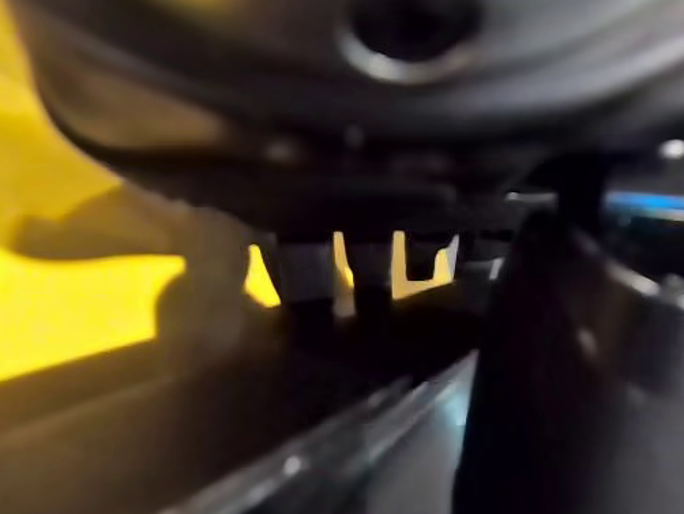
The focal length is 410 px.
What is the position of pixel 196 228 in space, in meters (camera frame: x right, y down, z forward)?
(-0.036, -0.007, 0.109)

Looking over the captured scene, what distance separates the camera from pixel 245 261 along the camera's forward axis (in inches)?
4.59

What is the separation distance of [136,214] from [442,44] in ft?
0.27

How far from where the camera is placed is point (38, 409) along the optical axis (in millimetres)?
82

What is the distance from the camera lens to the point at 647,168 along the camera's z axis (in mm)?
49

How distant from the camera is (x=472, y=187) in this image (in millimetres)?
61

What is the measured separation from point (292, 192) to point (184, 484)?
0.05 meters

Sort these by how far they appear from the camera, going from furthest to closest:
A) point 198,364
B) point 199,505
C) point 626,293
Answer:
point 198,364 > point 199,505 > point 626,293

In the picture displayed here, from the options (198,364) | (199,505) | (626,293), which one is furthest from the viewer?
(198,364)

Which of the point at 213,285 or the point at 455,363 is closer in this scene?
the point at 455,363

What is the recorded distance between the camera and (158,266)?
103 mm

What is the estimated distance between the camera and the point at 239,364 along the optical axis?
93mm

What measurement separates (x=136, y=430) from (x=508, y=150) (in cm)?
8.0

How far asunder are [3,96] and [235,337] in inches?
2.62

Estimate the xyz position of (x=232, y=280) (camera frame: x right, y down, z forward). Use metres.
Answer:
(-0.029, 0.007, 0.112)

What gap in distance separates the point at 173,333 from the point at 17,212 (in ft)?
0.13

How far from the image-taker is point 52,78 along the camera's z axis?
0.173 ft

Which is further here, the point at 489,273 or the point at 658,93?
the point at 489,273

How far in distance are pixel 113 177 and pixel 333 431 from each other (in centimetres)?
7.5

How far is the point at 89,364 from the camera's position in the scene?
0.09 m

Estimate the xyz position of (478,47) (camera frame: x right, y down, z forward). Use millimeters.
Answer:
(14, -21, 42)

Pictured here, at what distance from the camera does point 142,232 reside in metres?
0.10

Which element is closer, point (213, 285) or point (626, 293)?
point (626, 293)
